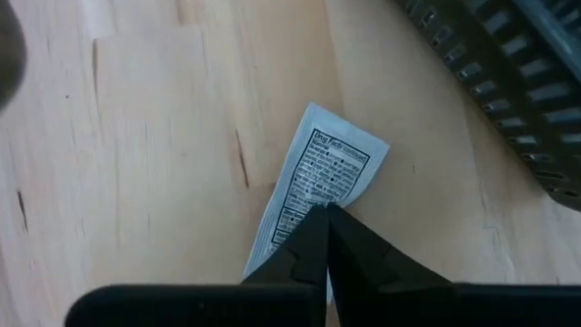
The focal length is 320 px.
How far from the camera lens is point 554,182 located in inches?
3.67

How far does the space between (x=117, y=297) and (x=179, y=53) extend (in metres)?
0.100

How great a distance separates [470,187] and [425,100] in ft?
0.116

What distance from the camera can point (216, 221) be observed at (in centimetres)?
11.3

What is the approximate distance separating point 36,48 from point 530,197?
187mm

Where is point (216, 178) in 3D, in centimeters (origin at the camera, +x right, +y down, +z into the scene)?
(-2.6, 0.5, 11.4)

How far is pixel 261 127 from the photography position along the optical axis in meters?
0.114

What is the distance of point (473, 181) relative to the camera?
4.46 inches

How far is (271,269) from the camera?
0.207 ft

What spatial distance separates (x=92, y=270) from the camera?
11.3cm

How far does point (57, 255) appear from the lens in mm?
113

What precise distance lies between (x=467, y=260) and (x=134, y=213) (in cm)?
12.0

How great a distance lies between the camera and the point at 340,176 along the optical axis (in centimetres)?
10.4

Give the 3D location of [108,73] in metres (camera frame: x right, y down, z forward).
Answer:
(-0.066, -0.033, 0.116)

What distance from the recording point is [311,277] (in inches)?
2.36

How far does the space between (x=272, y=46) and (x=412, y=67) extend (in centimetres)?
5.2

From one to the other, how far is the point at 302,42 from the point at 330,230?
6.9cm

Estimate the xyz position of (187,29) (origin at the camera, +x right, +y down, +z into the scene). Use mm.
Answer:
(-37, -48, 116)
